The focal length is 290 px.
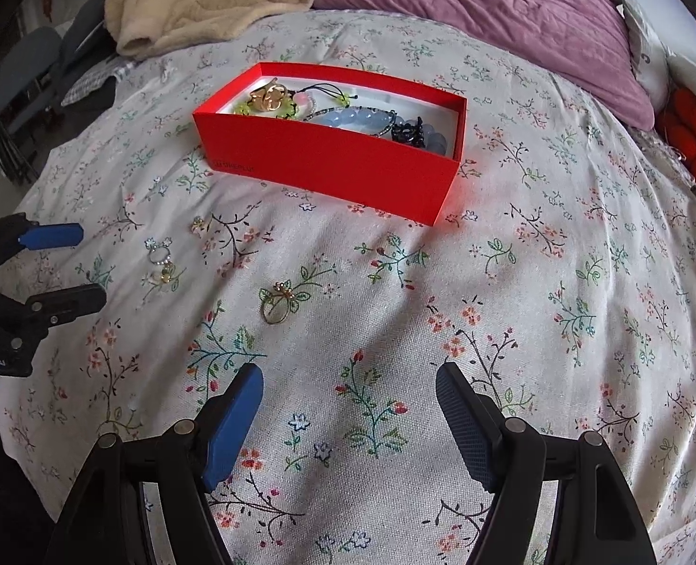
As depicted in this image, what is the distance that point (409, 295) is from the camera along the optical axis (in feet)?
0.512

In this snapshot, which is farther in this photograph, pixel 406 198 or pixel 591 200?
pixel 591 200

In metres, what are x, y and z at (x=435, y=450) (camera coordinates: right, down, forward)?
(0.041, 0.078, 0.115)

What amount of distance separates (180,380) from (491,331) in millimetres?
167

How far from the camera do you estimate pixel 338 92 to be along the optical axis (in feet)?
0.656

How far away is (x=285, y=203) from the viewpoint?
0.606 feet

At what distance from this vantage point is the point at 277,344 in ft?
0.476

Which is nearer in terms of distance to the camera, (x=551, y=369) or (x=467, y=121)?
(x=551, y=369)

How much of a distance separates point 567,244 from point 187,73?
0.576 meters

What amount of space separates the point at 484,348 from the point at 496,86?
334mm

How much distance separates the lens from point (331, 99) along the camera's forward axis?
0.198m

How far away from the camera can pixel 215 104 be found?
0.572 feet

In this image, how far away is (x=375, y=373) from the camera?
13.6cm

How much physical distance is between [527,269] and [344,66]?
1.006 feet

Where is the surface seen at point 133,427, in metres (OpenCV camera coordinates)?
(-0.115, 0.076, 0.110)

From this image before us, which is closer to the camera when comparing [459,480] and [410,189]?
[459,480]

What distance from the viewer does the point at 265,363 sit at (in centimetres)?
13.9

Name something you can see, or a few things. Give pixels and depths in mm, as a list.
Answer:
- white bedspread [526, 303]: 152 mm
- open red cardboard box [332, 160]: 167 mm
